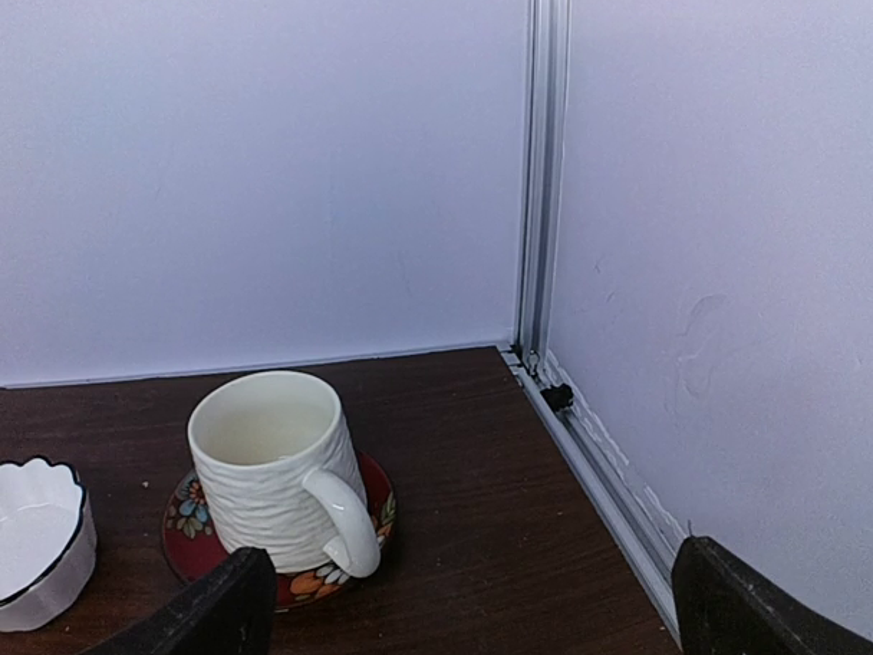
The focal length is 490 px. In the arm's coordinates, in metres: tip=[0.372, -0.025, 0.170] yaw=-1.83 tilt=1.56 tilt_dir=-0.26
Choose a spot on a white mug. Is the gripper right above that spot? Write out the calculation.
White mug: pixel (269, 441)
Where the gripper would land: below the picture
Offset right in the picture ≈ -0.127 m
Offset up in the picture ≈ 0.161 m
Picture right, in the arm's axes = (cos(yaw), sin(yaw)) = (cos(-1.83), sin(-1.83)) = (-0.256, -0.967)
Picture up, in the arm's axes = (-sin(yaw), cos(yaw)) = (0.967, -0.256)
Move = offset right × picture right + offset up × picture up = -0.127 × (-0.256, -0.967) + 0.161 × (0.967, -0.256) = (0.188, 0.082) m
Target = tip + move = (0.372, -0.025) + (0.188, 0.082) = (0.560, 0.057) m
Length of the move = √(0.188² + 0.082²) = 0.205 m
Lined up (within 0.02 m)? 0.205 ≥ 0.02, so no
